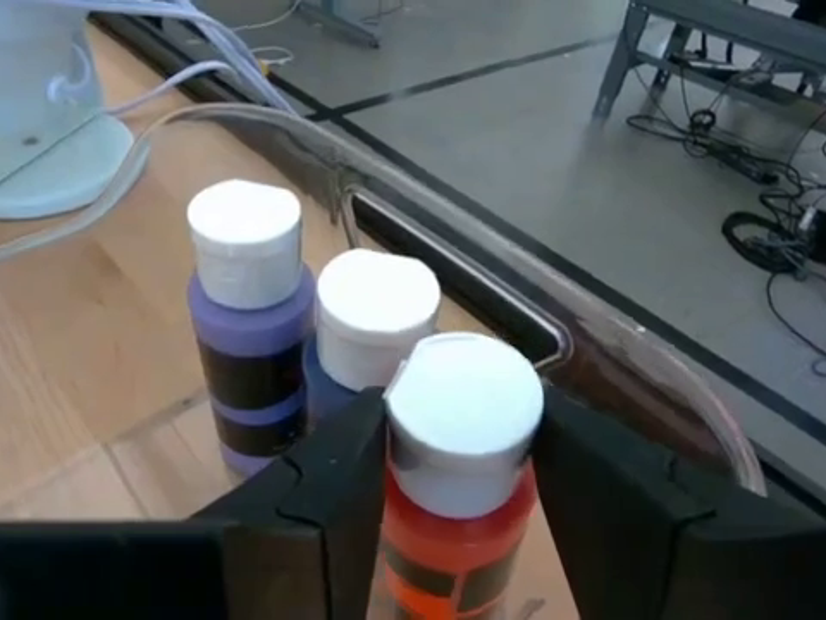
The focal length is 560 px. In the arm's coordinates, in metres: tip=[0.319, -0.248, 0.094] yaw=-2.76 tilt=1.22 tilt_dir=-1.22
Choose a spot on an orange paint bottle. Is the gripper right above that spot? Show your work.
Orange paint bottle: pixel (462, 429)
Where the gripper would land: (456, 410)
Gap right in the picture ≈ -0.002 m
Gap up in the picture ≈ -0.014 m
Picture right, in the arm's axes = (cos(yaw), sin(yaw)) = (cos(-2.76), sin(-2.76)) = (-0.928, -0.372)
Picture up, in the arm's axes = (-sin(yaw), cos(yaw)) = (0.372, -0.928)
Move = gap right × picture right + gap up × picture up = -0.002 × (-0.928, -0.372) + (-0.014) × (0.372, -0.928) = (-0.003, 0.014) m
Goal = tip + move = (0.319, -0.248) + (-0.003, 0.014) = (0.316, -0.234) m
Length of the move = √((-0.003)² + 0.014²) = 0.014 m
Lined up (within 0.02 m)? 0.014 < 0.02, so yes
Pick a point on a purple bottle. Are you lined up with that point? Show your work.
Purple bottle: pixel (248, 328)
Where the gripper would land: (456, 410)
Gap right in the picture ≈ -0.047 m
Gap up in the picture ≈ 0.028 m
Picture right, in the arm's axes = (cos(yaw), sin(yaw)) = (cos(-2.76), sin(-2.76)) = (-0.928, -0.372)
Picture up, in the arm's axes = (-sin(yaw), cos(yaw)) = (0.372, -0.928)
Move = gap right × picture right + gap up × picture up = -0.047 × (-0.928, -0.372) + 0.028 × (0.372, -0.928) = (0.054, -0.009) m
Goal = tip + move = (0.319, -0.248) + (0.054, -0.009) = (0.373, -0.257) m
Length of the move = √(0.054² + (-0.009)²) = 0.055 m
Lined up (within 0.02 m)? 0.055 ≥ 0.02, so no
